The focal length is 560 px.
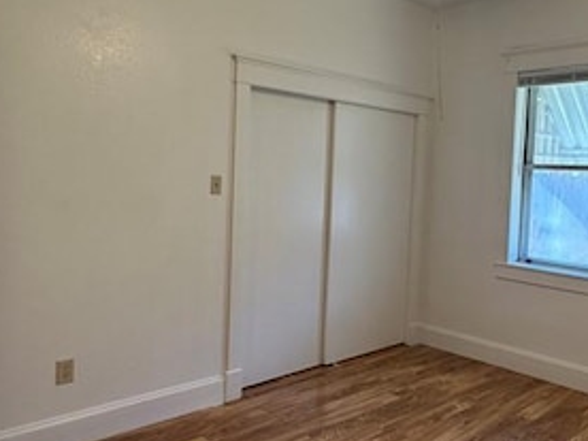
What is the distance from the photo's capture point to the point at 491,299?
4.04 meters

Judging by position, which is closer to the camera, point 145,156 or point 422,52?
point 145,156

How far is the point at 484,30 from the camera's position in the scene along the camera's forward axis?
4.00 m

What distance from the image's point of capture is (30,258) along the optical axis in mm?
2740

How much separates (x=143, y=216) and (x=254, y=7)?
138 centimetres

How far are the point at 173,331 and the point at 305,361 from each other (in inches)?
43.7

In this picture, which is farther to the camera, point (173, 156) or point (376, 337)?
point (376, 337)

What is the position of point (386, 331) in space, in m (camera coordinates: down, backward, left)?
(0.87, -4.41, -0.76)

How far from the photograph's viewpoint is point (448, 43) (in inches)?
168

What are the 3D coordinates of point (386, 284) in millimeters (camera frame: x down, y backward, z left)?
(492, -4363, -755)

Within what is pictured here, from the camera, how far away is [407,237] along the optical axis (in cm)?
443

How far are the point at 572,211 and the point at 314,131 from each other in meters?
1.85

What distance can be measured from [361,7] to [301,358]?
8.12 ft

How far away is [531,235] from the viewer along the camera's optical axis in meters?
3.88

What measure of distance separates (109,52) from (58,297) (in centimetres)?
120

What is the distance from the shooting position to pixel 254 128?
3.51 meters

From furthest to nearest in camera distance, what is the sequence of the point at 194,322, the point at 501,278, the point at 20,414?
the point at 501,278 > the point at 194,322 > the point at 20,414

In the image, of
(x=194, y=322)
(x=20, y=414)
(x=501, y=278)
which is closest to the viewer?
(x=20, y=414)

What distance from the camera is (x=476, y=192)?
411 cm

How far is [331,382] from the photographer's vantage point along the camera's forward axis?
3.73 metres

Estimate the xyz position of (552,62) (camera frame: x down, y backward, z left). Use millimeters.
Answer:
(-1067, -3565, -1759)

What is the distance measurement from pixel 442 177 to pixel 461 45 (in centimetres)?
103

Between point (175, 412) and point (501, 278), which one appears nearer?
point (175, 412)
